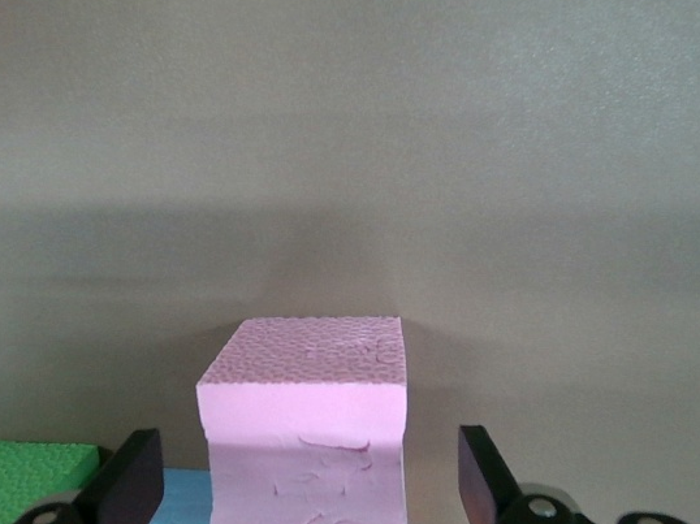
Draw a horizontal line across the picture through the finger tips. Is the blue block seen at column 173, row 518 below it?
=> Yes.
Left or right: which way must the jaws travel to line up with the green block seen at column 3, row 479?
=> Left.
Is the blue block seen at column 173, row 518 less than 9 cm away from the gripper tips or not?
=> Yes.
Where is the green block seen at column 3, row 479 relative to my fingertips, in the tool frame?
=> 11.8 cm left, then 2.8 cm down, then 2.2 cm forward.
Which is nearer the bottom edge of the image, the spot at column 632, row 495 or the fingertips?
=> The spot at column 632, row 495.
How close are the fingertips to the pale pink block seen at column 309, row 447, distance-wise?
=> 3.5 cm.
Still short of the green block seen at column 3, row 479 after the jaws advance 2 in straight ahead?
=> No.
